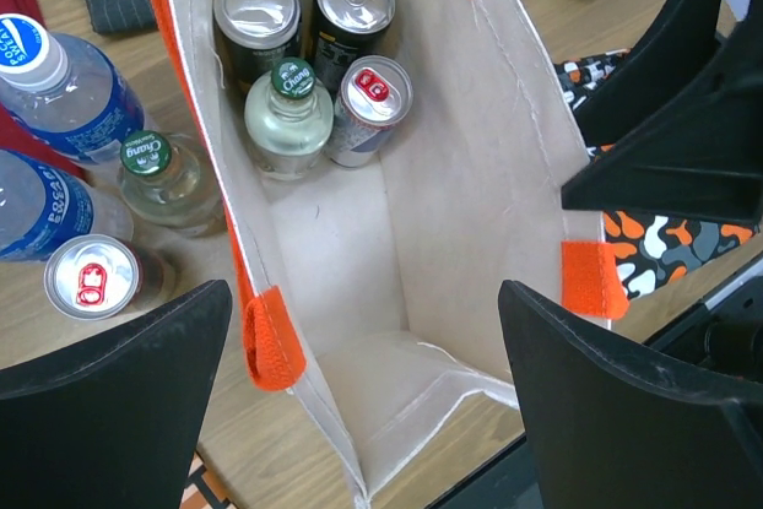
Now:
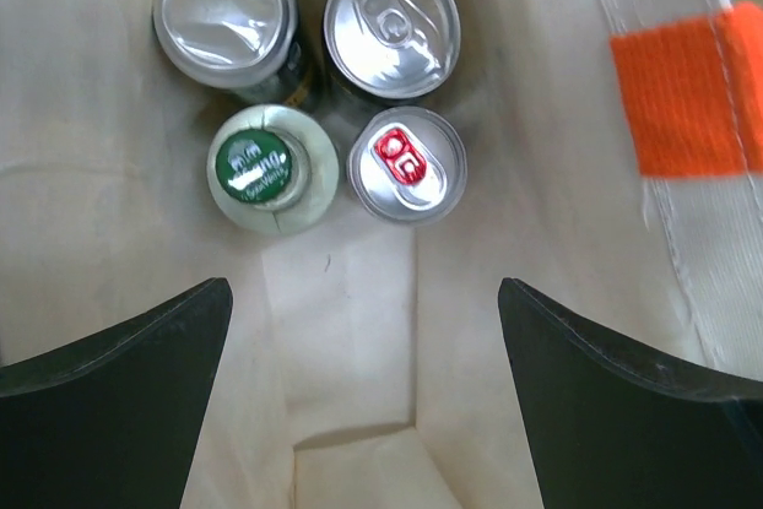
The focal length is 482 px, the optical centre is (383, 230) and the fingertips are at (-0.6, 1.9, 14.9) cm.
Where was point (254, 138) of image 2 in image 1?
[292, 61]
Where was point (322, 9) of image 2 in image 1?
out of view
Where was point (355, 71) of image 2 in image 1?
[339, 21]
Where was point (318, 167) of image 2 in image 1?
[321, 98]
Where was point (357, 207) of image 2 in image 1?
[333, 167]
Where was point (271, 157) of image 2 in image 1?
[304, 71]
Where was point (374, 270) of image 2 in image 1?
[351, 209]
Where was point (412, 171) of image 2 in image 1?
[379, 93]
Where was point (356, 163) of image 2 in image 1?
[345, 92]
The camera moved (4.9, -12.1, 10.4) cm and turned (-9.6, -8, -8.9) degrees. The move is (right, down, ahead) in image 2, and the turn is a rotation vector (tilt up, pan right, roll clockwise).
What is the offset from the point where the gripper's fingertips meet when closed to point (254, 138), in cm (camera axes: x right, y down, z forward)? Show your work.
Match in image 1: (292, 61)
Lens distortion: small
With the camera's turn undone = (292, 61) rotated by (9.6, 8, 8.9) degrees = (391, -41)
Parallax in y = -41 − 138 = -179 px
Pixels from centre = -41 − 230 = -271 px
Depth = (focal length × move down − pixels from centre × move ahead) / parallax = (482 × (-12.1) − (-271) × 10.4) / (-179) = (-5832.2 − (-2818.4)) / (-179) = -3013.8 / (-179) = 16.8 cm
Right of the camera = (x − centre x) × depth / focal length = (254 − 383) × 16.8 / 482 = -4.5 cm
Down from the camera = (y − centre y) × depth / focal length = (138 − 230) × 16.8 / 482 = -3.2 cm
From the fingertips = (right, down, depth) − fingertips = (-4.5, -3.2, 16.8) − (-0.6, 1.9, 14.9) = (-3.9, -5.1, 1.9) cm
Between the fingers? no
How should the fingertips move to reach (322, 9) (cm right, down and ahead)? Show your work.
Match in image 1: out of view, so can't triangulate
Depth ≈ 20.3 cm
Right of the camera = (x − centre x) × depth / focal length = (322 − 383) × 20.3 / 482 = -2.6 cm
Down from the camera = (y − centre y) × depth / focal length = (9 − 230) × 20.3 / 482 = -9.3 cm
From the fingertips = (right, down, depth) − fingertips = (-2.6, -9.3, 20.3) − (-0.6, 1.9, 14.9) = (-2.0, -11.2, 5.4) cm
Between the fingers? no
